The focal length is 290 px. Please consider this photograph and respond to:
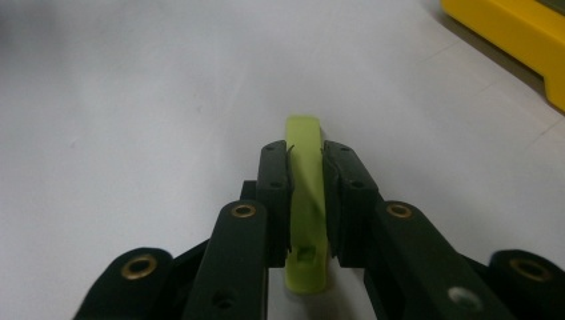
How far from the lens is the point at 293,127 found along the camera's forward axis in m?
0.097

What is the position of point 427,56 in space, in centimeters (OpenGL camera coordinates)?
(7.3, 5.2, -14.6)

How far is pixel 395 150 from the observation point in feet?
0.393

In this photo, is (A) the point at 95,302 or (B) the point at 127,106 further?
(B) the point at 127,106

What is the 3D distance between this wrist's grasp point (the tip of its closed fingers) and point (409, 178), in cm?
4.1

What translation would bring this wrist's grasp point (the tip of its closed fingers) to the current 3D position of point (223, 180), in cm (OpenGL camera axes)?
(-3.2, -0.2, -0.1)

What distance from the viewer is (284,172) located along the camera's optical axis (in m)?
0.080

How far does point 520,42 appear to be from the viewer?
127 millimetres

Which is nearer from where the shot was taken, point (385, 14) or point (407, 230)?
point (407, 230)

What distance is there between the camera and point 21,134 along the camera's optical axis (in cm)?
12.3

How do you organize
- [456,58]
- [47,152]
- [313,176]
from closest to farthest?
[313,176], [47,152], [456,58]

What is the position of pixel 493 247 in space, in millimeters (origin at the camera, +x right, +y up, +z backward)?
(74, -31, -101)

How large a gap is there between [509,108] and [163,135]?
154 millimetres

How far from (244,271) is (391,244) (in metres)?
0.032

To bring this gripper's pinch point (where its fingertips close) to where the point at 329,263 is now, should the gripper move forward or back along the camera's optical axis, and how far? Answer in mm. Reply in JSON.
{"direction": "back", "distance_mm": 29}

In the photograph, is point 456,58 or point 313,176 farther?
point 456,58

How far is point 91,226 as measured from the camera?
104mm

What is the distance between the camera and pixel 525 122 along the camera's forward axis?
12.6cm

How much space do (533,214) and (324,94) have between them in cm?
9.3

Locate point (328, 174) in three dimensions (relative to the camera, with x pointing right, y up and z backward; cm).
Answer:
(1.4, -0.4, -8.7)

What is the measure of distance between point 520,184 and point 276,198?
0.102 metres

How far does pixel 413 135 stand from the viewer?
12.3cm

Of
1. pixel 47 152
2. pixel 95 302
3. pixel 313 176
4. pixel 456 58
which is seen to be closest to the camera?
pixel 95 302

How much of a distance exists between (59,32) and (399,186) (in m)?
0.188

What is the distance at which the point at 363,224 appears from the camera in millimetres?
76

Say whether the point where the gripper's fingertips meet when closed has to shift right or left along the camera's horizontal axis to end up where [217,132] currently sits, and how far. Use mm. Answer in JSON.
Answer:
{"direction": "left", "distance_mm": 36}
